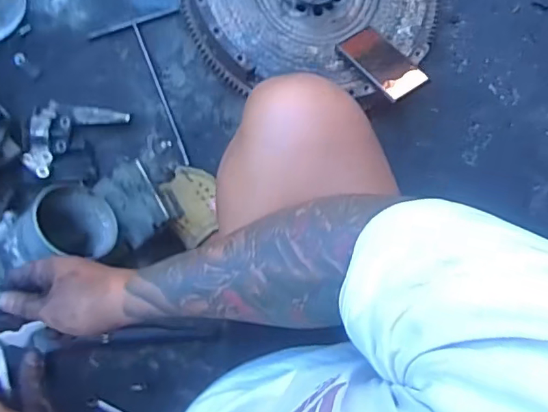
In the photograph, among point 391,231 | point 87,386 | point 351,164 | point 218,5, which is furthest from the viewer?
point 218,5

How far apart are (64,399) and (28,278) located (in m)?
0.42

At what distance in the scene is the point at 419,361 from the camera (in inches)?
9.74

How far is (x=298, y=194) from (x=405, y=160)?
56.3 centimetres

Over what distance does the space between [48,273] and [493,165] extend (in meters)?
0.83

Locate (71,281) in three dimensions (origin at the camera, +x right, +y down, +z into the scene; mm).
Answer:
(-175, 65, 441)

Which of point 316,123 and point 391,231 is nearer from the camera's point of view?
point 391,231

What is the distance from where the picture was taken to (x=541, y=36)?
1032 mm

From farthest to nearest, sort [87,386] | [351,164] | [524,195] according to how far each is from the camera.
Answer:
[524,195], [87,386], [351,164]

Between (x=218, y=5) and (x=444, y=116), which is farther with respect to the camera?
(x=444, y=116)

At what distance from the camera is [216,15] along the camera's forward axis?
88.8cm

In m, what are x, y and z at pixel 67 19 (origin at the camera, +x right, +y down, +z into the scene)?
(-0.369, -0.334, 0.924)

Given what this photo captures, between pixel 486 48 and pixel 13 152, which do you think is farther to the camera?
pixel 486 48

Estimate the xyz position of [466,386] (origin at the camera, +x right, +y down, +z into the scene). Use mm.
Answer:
(82, 77, 218)

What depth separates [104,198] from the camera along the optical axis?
760 mm

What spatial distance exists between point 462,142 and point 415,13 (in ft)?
0.84

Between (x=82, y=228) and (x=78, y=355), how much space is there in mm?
208

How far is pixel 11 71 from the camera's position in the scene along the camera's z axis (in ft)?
2.87

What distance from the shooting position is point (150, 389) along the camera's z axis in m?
0.82

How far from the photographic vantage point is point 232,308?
1.412ft

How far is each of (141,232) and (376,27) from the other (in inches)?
22.08

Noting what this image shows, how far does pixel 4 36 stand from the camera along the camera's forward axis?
89.6 centimetres

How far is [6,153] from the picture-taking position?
81.2 centimetres
